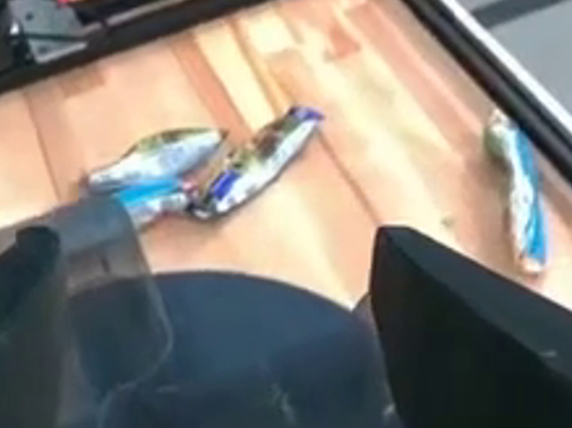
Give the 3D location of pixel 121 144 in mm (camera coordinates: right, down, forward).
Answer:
(-137, -57, 696)

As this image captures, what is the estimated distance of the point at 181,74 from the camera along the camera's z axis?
29.27 inches

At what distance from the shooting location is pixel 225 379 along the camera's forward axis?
0.563 meters

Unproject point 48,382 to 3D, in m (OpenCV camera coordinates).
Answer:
(-0.026, 0.018, 0.093)

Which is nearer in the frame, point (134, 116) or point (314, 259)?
point (314, 259)

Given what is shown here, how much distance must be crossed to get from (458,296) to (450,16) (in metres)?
0.697

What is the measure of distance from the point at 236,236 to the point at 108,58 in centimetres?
23.7

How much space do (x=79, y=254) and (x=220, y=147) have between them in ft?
0.524

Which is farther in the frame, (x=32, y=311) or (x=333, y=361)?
(x=333, y=361)

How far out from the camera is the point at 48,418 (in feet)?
0.317

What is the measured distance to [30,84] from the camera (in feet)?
2.451

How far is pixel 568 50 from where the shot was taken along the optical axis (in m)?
1.943

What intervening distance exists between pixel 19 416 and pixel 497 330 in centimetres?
4.5

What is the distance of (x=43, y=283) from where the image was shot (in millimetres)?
86

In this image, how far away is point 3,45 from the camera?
71.7 cm

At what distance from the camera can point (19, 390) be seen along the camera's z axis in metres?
0.079

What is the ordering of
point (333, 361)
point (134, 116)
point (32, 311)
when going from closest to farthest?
1. point (32, 311)
2. point (333, 361)
3. point (134, 116)

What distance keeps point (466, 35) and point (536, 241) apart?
8.44 inches

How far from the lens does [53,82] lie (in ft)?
2.448

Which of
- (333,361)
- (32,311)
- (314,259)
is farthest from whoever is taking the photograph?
(314,259)

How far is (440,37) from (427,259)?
0.679m

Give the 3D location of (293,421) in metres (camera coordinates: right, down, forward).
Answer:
(0.002, 0.127, 0.548)
